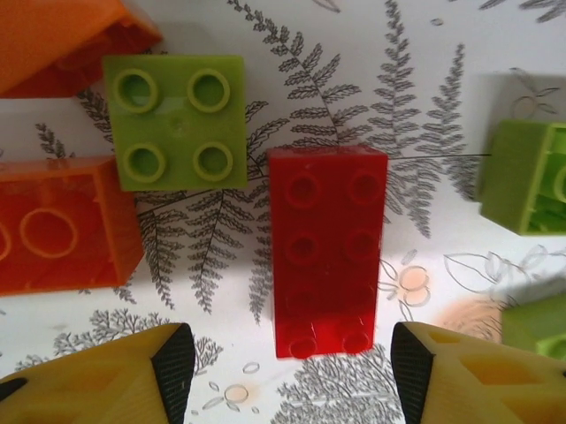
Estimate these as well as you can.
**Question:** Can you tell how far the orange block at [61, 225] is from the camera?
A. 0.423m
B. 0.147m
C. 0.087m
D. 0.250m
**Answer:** C

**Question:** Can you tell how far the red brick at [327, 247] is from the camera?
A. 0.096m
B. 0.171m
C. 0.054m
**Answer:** A

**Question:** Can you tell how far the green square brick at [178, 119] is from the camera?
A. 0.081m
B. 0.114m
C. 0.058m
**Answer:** A

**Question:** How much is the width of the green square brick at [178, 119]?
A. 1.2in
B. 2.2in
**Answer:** A

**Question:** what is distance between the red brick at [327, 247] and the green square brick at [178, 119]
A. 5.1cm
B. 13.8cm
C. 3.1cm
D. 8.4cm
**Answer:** A

